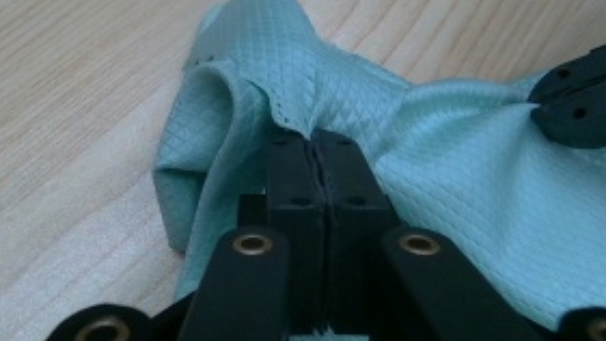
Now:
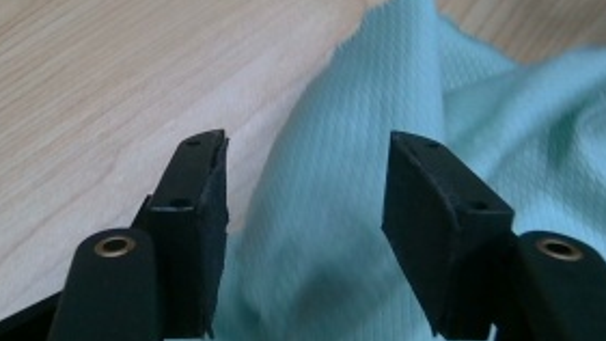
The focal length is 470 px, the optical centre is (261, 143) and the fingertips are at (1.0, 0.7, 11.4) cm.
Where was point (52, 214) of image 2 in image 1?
out of view
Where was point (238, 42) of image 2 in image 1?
[139, 67]
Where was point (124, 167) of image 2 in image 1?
out of view
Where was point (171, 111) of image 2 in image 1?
[54, 164]
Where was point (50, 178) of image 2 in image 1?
out of view
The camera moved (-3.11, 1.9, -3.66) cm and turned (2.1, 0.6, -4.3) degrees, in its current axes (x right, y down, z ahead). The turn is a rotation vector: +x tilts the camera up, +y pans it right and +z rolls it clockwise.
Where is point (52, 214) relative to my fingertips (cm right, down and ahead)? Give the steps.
In image 1: out of view, so can't triangulate
Depth by eye ≈ 15.7 cm
Right of the camera = (x - centre x) * depth / focal length = (52 - 261) * 15.7 / 470 = -7.0 cm
Down from the camera = (y - centre y) * depth / focal length = (214 - 143) * 15.7 / 470 = 2.4 cm
From the fingertips = (right, down, depth) - fingertips = (-7.0, 2.4, 15.7) - (1.0, 0.7, 11.4) = (-8.0, 1.7, 4.3) cm
Between the fingers? no
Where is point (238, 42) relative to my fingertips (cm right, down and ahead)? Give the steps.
In image 1: (139, 67)
Lens distortion: small
With the camera's turn undone = (139, 67) rotated by (-2.1, -0.6, 4.3) degrees = (140, 75)
Shift in x = 140 - 238 = -98 px
Pixels from centre = 140 - 261 = -121 px
Depth = (focal length * move right - pixels from centre * move ahead) / shift = (470 * (-3.11) - (-121) * (-3.66)) / (-98) = (-1461.7 - 442.86) / (-98) = -1904.56 / (-98) = 19.4 cm
Right of the camera = (x - centre x) * depth / focal length = (238 - 261) * 19.4 / 470 = -0.9 cm
Down from the camera = (y - centre y) * depth / focal length = (42 - 143) * 19.4 / 470 = -4.2 cm
From the fingertips = (right, down, depth) - fingertips = (-0.9, -4.2, 19.4) - (1.0, 0.7, 11.4) = (-1.9, -4.9, 8.0) cm
Between the fingers? no
